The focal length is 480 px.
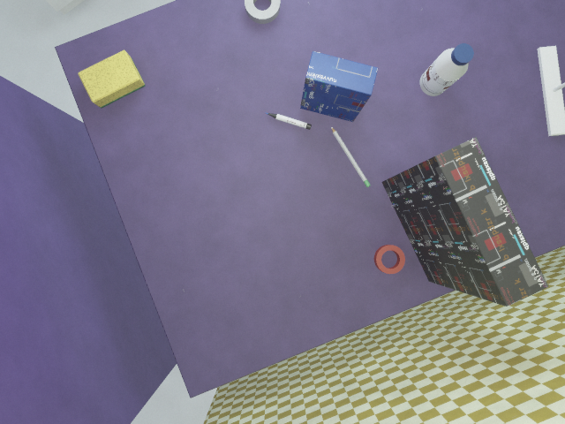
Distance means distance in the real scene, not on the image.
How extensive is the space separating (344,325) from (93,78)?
60.9 centimetres

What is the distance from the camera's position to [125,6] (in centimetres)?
178.9

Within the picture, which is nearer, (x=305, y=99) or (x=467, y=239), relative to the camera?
(x=467, y=239)

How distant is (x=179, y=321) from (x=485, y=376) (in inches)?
19.50

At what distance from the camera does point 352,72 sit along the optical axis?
2.249 feet

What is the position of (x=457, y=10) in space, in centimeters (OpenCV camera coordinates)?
(31.8, -36.6, 86.4)

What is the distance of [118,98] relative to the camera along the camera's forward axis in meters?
0.846

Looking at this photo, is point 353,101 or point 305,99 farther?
point 305,99

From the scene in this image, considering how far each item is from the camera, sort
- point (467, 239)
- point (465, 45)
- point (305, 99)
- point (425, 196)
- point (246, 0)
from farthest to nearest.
point (246, 0)
point (305, 99)
point (465, 45)
point (425, 196)
point (467, 239)

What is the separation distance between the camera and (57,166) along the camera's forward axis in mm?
995

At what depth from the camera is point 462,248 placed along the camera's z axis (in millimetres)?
611

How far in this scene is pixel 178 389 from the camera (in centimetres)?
173.0

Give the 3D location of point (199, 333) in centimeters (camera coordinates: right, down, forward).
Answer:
(-14.5, 21.3, 83.5)

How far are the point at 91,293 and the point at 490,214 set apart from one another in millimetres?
724

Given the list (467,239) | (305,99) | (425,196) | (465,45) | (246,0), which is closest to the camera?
(467,239)

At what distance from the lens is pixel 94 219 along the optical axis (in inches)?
42.70

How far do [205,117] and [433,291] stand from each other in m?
0.509

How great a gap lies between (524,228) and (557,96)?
0.241 meters

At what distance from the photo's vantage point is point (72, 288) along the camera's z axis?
33.39 inches

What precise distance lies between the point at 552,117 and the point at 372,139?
1.048 ft

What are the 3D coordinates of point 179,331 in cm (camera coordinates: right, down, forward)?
(-18.0, 21.0, 83.4)

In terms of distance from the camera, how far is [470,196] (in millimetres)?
559

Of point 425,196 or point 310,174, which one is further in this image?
point 310,174
